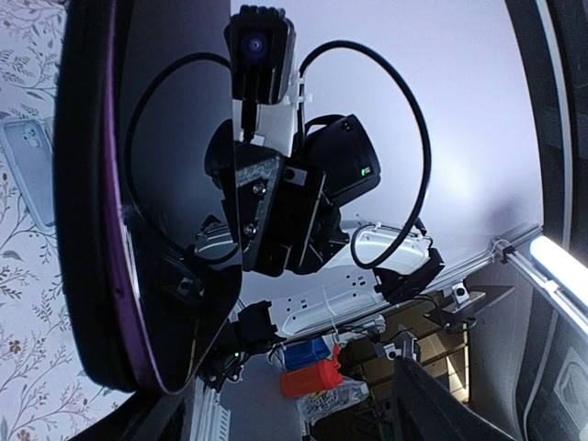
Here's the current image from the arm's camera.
Of the two, the spot at (x=47, y=44) and the spot at (x=345, y=167), the one nearest the camera is the spot at (x=345, y=167).
When the spot at (x=373, y=207) and the spot at (x=531, y=74) are compared by distance to the camera, the closer is the spot at (x=373, y=207).
Seen from the camera, the spot at (x=351, y=399) lies at a depth of 0.798 m.
The scene depth at the spot at (x=451, y=358) is 4.832 m.
The spot at (x=281, y=356) has a depth from the camera of 0.889 m.
